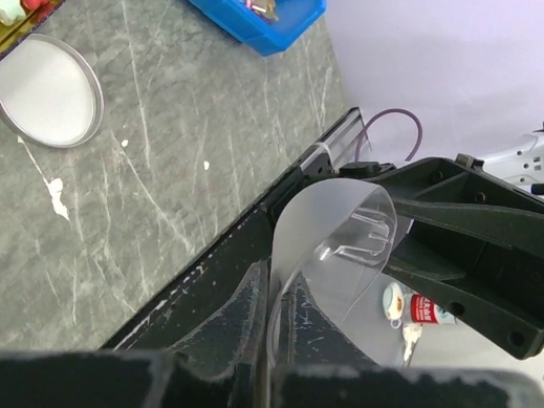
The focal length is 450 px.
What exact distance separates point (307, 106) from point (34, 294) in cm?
49.1

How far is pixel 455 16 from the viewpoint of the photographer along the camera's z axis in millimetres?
715

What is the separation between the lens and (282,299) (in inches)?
4.30

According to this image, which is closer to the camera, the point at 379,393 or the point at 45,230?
the point at 379,393

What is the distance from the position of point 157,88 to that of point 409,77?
1.649 feet

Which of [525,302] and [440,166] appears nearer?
[525,302]

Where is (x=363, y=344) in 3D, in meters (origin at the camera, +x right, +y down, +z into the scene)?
(0.165, 0.252, 0.794)

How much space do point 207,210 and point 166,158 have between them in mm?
74

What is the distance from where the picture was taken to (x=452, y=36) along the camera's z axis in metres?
0.730

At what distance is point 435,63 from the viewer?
0.763 m

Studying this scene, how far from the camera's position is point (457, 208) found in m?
0.221

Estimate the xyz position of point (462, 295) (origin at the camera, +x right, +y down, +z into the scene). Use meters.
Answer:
(0.101, 0.048, 0.231)

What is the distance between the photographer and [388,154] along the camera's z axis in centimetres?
89.6

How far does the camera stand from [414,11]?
0.740 meters

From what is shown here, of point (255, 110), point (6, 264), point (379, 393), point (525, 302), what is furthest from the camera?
point (255, 110)

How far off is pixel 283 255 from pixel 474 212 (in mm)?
129

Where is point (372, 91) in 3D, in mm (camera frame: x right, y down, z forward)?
(189, -208, 841)

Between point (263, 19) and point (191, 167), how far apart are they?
0.204 m

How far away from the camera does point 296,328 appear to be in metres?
0.089

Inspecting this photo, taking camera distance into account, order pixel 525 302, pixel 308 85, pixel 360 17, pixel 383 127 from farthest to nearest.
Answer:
pixel 383 127 → pixel 360 17 → pixel 308 85 → pixel 525 302

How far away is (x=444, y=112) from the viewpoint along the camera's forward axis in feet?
2.611

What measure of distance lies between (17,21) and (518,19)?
2.198ft

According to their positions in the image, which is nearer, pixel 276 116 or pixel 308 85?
pixel 276 116
